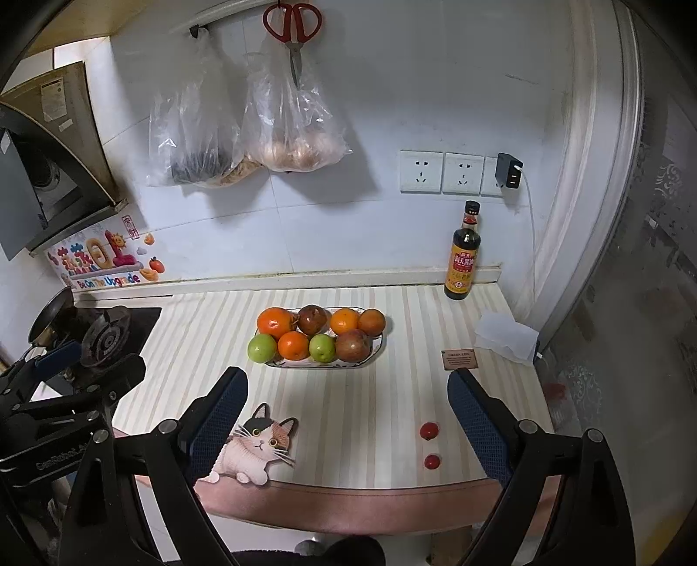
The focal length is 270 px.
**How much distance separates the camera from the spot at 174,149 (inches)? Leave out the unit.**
12.9

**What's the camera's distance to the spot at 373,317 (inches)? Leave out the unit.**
20.3

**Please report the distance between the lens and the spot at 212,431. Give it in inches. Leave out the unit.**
2.9

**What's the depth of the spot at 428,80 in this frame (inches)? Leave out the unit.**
13.5

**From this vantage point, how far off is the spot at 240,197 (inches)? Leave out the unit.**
20.7

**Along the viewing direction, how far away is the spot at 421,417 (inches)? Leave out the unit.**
16.9

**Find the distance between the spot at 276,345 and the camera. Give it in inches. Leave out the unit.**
19.9

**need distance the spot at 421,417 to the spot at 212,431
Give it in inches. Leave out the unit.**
16.9

